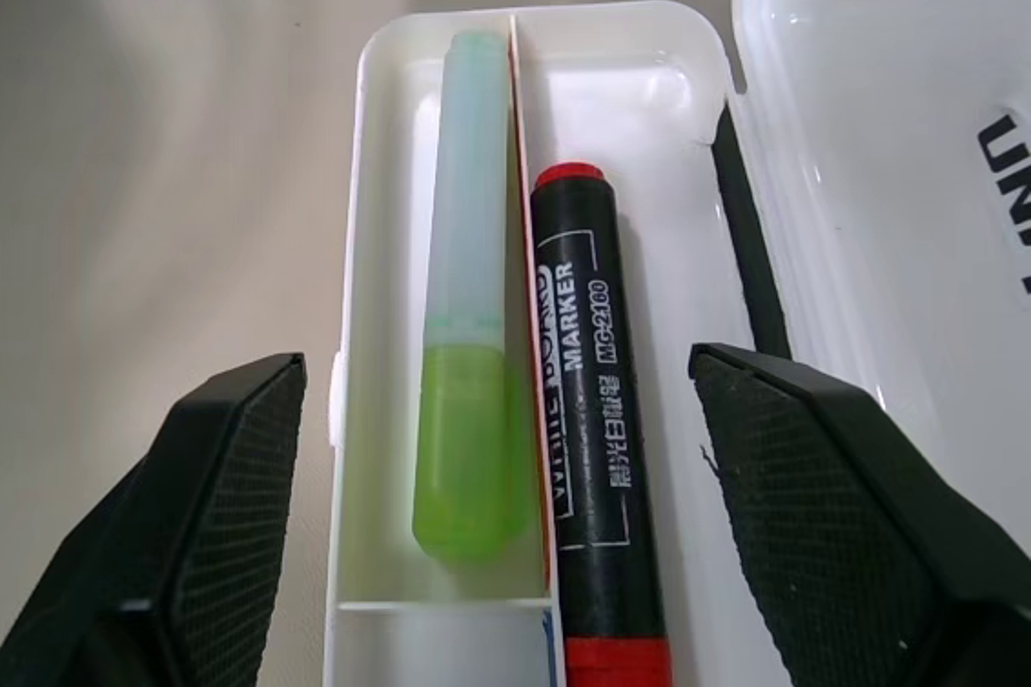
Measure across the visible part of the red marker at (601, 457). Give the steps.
True span: about 1.6 cm
Opposite edges: (550, 462), (643, 454)
Span in pixels = sqrt((643 - 550)^2 + (462 - 454)^2) = 93 px
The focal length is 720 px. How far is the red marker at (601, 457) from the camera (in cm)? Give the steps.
Depth = focal length * true span / span in pixels = 720 * 1.6 / 93 = 12.4 cm
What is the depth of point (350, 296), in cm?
14.4
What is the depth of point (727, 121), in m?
0.16
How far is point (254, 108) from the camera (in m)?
0.19
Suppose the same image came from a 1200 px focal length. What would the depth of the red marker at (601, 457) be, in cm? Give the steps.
Depth = focal length * true span / span in pixels = 1200 * 1.6 / 93 = 20.6 cm
